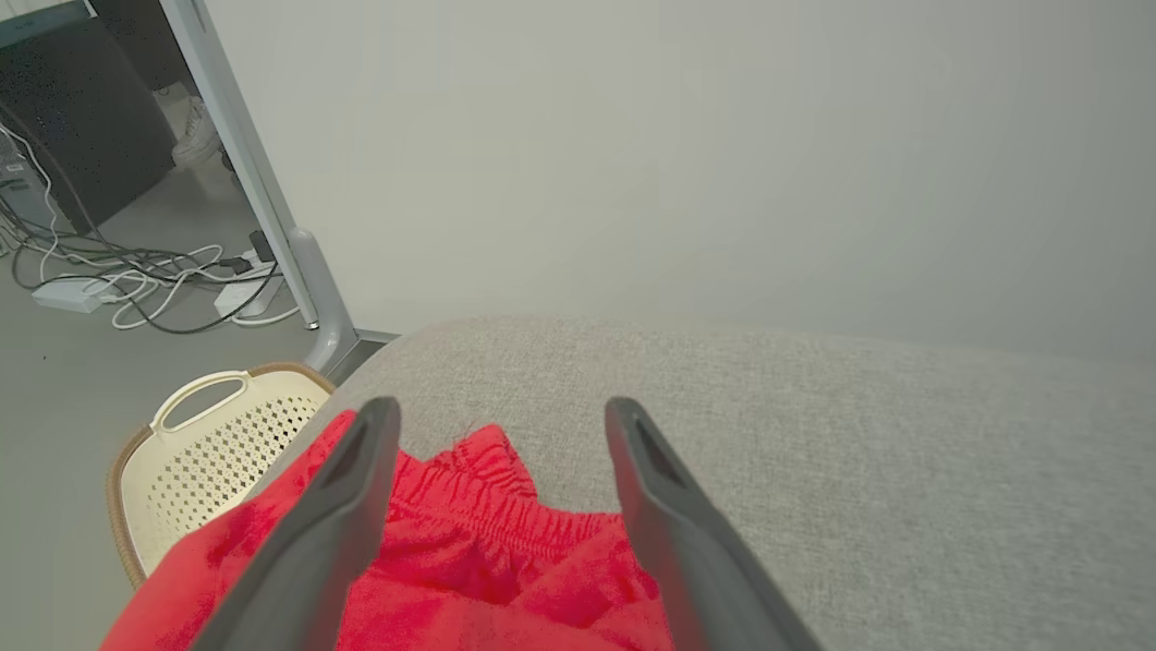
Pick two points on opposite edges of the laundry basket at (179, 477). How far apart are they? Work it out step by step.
Physical size: about 25.5 cm
Edges: (117, 546), (282, 363)
Size in pixels = sqrt((282 - 117)^2 + (546 - 363)^2) = 246 px
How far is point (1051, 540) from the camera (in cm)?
16.1
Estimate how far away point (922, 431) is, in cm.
20.3
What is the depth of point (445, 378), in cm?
28.1
